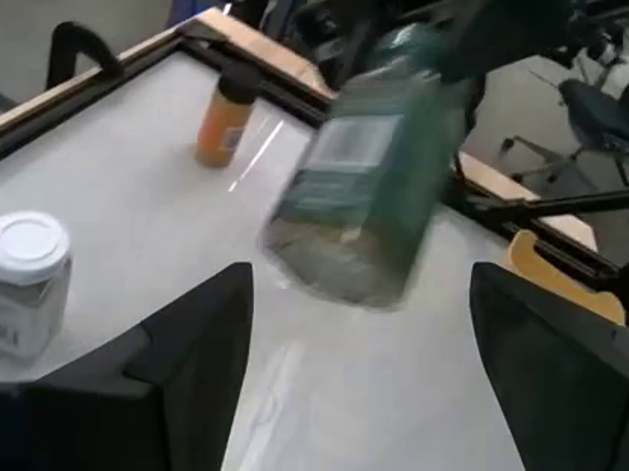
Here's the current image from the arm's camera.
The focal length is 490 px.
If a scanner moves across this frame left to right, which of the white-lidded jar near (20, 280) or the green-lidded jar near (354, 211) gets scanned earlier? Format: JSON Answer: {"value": "the white-lidded jar"}
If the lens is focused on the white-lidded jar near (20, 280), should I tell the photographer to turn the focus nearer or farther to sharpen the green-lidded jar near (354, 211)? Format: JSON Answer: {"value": "nearer"}
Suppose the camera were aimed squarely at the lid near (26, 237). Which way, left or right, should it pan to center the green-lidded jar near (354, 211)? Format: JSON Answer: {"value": "right"}
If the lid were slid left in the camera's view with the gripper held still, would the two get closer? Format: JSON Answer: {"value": "no"}
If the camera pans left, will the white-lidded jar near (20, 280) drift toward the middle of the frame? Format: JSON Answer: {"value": "yes"}
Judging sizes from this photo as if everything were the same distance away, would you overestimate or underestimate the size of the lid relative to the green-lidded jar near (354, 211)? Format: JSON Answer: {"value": "underestimate"}
